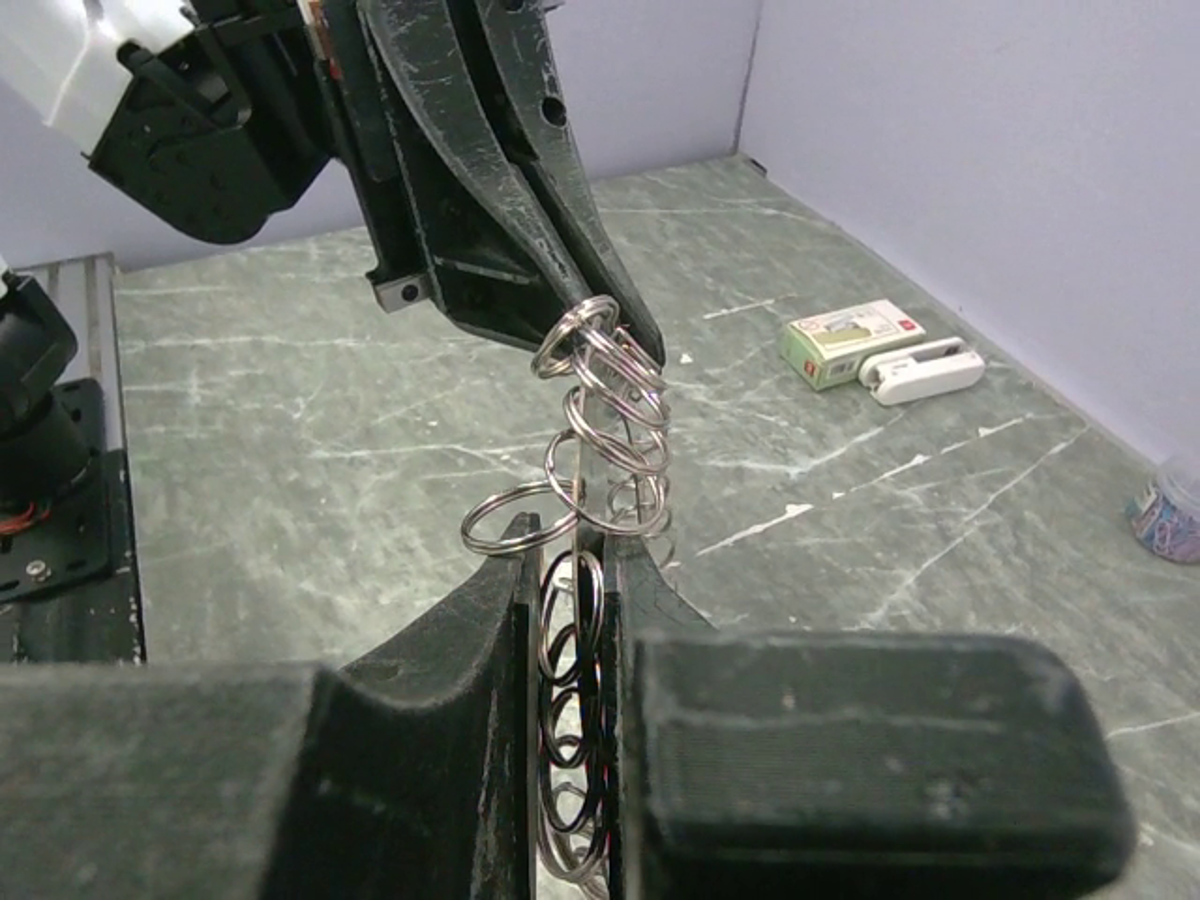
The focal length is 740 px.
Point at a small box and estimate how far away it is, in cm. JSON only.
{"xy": [827, 345], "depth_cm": 60.6}
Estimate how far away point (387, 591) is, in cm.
46.3
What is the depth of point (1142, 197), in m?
0.55
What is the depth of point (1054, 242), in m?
0.62
